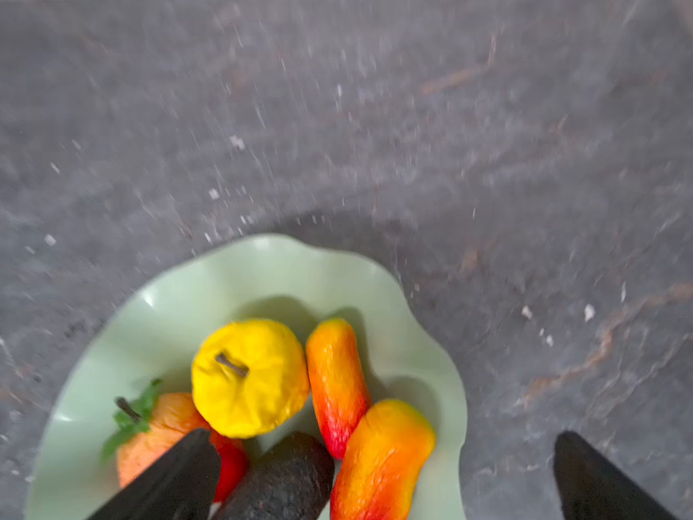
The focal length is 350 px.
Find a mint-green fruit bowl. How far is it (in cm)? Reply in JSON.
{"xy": [267, 276], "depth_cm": 23.0}
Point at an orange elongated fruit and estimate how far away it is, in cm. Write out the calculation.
Pixel: (391, 444)
Edge pixels: (341, 466), (412, 494)
Span in the image = √((412 - 341)² + (494 - 466)²) = 76 px
Actual span ≈ 3.9 cm
Depth = focal length × actual span / span in the image = 350 × 3.9 / 76 = 18.0 cm
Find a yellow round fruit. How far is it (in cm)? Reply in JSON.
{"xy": [249, 365], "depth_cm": 19.9}
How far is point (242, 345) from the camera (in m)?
0.203
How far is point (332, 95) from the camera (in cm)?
34.8
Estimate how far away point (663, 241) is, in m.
0.296
